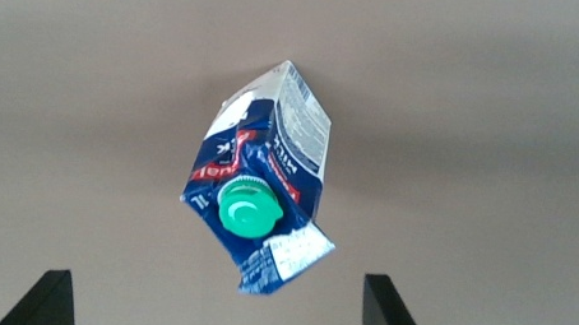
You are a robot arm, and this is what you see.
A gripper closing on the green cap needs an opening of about 3.4 centimeters.
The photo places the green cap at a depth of 27.0 centimeters.
